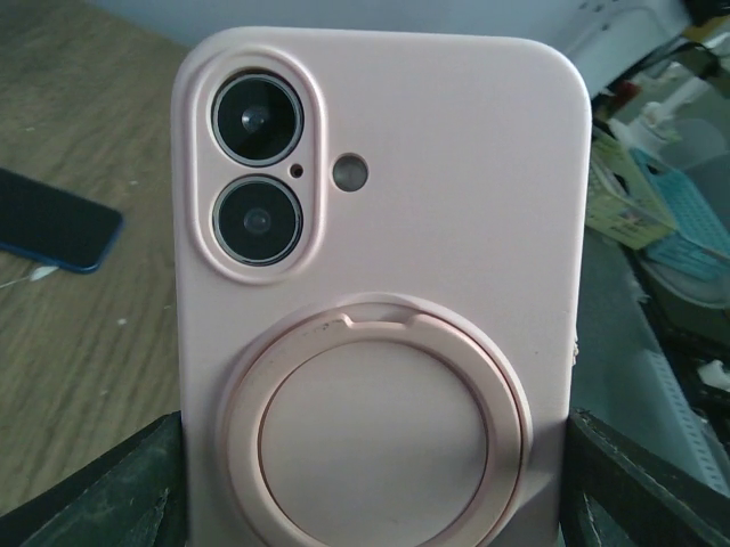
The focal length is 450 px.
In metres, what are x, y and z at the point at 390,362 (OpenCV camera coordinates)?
(0.004, 0.015, 0.079)

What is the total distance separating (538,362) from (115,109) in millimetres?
535

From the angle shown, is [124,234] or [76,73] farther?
[76,73]

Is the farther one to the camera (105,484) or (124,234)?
(124,234)

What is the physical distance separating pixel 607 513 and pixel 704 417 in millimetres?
758

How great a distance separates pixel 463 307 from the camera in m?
0.079

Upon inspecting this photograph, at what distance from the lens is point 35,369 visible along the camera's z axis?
298 millimetres

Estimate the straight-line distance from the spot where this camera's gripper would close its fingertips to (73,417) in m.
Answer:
0.284

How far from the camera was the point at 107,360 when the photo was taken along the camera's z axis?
324 mm

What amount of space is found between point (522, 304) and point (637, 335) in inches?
28.98

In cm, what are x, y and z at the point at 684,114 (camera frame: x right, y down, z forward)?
(89.4, -46.2, 125.1)

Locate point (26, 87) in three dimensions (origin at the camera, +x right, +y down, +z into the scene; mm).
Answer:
(-341, -190, 440)

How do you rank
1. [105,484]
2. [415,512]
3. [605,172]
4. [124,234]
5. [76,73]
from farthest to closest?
[605,172], [76,73], [124,234], [415,512], [105,484]

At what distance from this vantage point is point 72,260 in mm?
349

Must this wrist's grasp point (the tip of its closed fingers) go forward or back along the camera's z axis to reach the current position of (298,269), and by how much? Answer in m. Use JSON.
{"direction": "back", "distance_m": 0.018}

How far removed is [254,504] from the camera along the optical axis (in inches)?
3.08

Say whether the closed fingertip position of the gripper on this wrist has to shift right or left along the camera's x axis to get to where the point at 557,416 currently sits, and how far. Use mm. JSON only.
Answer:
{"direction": "right", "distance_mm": 34}

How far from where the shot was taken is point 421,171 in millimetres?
77

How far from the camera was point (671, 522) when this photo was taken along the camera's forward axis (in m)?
0.054

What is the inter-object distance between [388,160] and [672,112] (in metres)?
1.469

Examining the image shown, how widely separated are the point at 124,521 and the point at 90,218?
38.8 centimetres

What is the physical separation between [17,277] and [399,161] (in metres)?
0.367

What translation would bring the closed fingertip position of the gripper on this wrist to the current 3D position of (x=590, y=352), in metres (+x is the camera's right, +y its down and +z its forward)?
(0.302, 0.069, 0.515)

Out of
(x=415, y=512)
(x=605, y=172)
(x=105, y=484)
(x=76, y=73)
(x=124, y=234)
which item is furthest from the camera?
(x=605, y=172)

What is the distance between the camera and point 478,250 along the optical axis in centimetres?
7.9

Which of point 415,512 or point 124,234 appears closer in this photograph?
point 415,512

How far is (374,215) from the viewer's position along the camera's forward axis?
0.078 m
